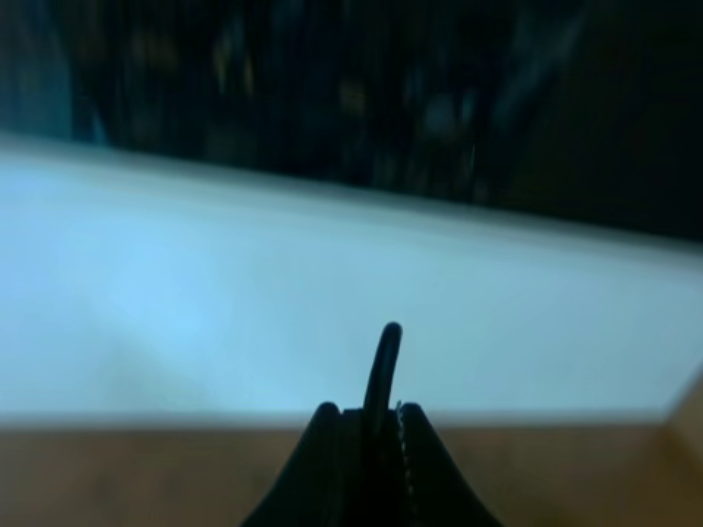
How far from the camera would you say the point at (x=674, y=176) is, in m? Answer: roughly 0.768 metres
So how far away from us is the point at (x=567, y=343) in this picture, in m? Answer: roughly 0.792 metres
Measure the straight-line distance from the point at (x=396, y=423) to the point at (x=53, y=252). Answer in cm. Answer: roughly 56.6 centimetres
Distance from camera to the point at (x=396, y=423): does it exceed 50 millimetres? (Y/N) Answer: Y
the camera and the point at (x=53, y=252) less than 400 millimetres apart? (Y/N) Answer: N
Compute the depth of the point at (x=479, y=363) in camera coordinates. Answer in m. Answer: roughly 0.770 metres
